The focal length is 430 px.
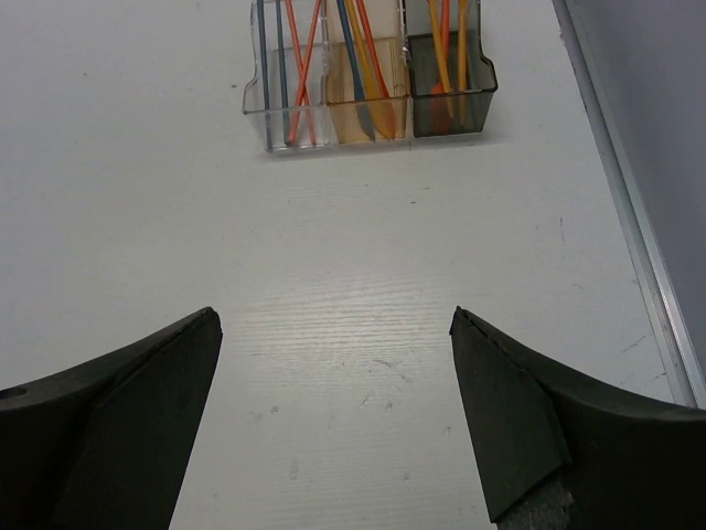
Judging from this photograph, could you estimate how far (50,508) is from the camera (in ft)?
0.230

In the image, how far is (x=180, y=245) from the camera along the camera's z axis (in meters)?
0.445

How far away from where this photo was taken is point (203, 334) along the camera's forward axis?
13.2 cm

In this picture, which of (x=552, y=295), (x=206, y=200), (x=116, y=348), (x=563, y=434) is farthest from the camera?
(x=206, y=200)

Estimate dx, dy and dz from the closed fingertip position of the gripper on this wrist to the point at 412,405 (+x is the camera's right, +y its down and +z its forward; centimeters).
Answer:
(5.6, 9.7, 21.5)

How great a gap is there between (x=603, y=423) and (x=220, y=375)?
37.4 centimetres

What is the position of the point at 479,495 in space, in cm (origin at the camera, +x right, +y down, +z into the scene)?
(9.9, 17.5, 33.5)

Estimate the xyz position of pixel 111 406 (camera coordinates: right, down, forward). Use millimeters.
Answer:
(-47, 26, 83)

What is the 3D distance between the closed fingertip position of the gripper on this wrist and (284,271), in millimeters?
280

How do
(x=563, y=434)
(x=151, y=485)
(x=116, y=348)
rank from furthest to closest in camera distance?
(x=116, y=348) > (x=151, y=485) > (x=563, y=434)

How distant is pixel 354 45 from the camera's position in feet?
1.517

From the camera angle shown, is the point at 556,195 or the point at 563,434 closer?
the point at 563,434

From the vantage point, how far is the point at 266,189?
0.458m

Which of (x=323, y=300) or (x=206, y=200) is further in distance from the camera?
(x=206, y=200)

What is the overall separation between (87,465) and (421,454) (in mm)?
315

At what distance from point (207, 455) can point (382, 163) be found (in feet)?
1.062

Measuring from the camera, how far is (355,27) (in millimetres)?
458

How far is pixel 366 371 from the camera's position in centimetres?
37.9

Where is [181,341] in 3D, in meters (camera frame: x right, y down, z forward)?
(-0.046, 0.019, 0.115)

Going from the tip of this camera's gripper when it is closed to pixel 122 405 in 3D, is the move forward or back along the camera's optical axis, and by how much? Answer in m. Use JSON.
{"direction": "back", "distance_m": 0.063}

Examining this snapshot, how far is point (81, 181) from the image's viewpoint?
0.488 m

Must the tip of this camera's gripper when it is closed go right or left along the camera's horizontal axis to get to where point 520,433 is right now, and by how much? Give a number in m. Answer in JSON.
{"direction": "right", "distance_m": 0.041}

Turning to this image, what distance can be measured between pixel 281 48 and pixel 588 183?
35.2 centimetres

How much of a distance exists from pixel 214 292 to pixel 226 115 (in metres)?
0.217

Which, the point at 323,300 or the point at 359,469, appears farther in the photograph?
the point at 323,300

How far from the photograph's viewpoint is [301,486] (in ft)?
1.152

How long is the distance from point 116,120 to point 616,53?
588 mm
